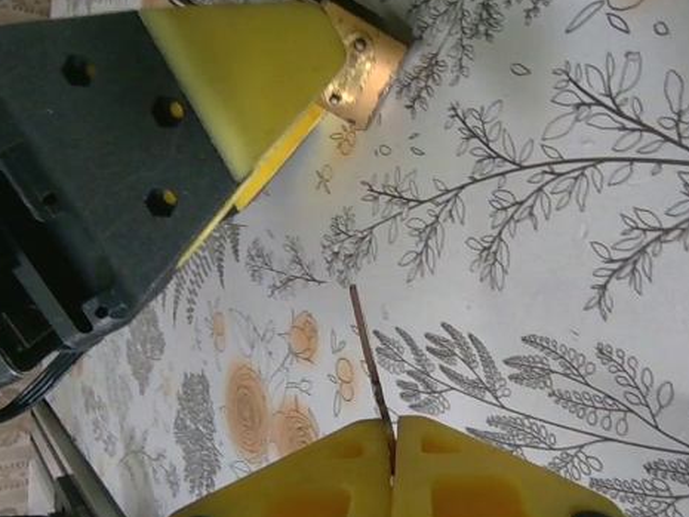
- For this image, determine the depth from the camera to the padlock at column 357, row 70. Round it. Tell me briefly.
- About 6 inches.
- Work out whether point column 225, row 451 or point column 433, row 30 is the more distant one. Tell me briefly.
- Looks like point column 225, row 451.
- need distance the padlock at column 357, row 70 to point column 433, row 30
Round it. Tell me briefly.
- About 1 inch.
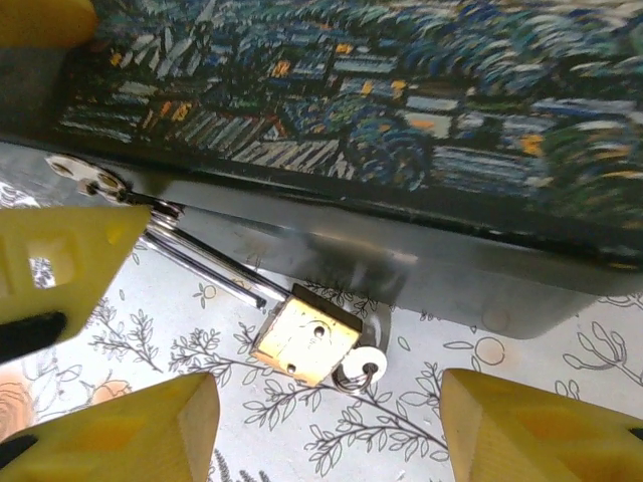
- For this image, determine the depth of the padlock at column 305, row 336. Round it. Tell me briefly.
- About 5 inches.
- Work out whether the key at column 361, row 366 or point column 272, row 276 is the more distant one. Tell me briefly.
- Looks like point column 272, row 276.
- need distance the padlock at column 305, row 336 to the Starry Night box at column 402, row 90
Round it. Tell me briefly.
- About 3 inches.
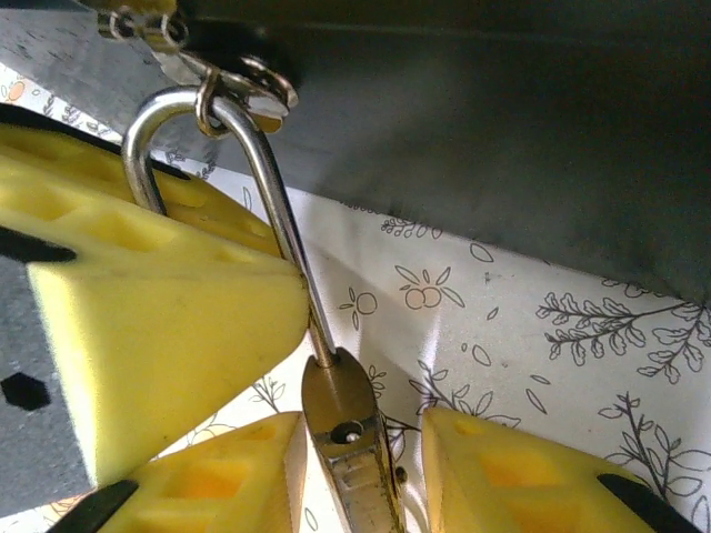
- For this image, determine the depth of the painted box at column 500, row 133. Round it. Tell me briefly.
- About 2 inches.
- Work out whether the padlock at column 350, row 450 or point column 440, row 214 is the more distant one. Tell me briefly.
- Looks like point column 440, row 214.
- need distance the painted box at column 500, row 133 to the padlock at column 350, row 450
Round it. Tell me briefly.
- About 2 inches.
